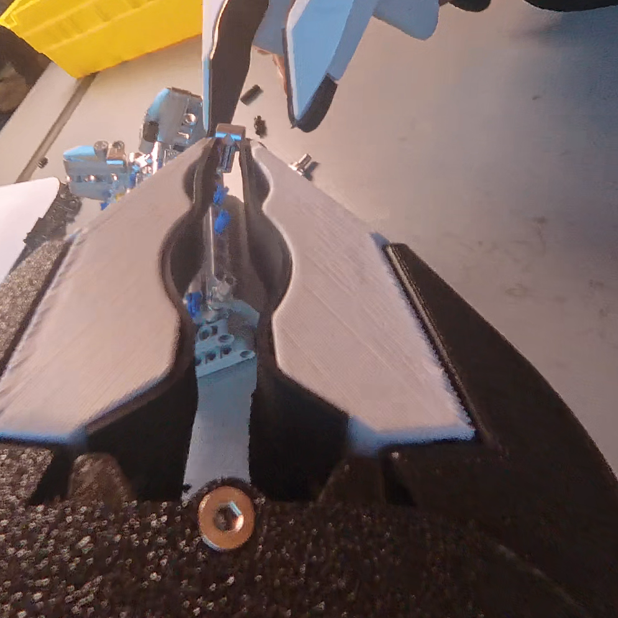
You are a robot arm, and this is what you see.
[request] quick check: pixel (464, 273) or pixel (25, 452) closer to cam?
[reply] pixel (25, 452)
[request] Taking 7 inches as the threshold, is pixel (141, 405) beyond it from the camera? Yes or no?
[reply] no
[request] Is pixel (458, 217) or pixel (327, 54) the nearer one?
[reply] pixel (327, 54)
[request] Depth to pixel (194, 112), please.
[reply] 8.3 inches
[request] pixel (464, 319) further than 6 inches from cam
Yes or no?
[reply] no
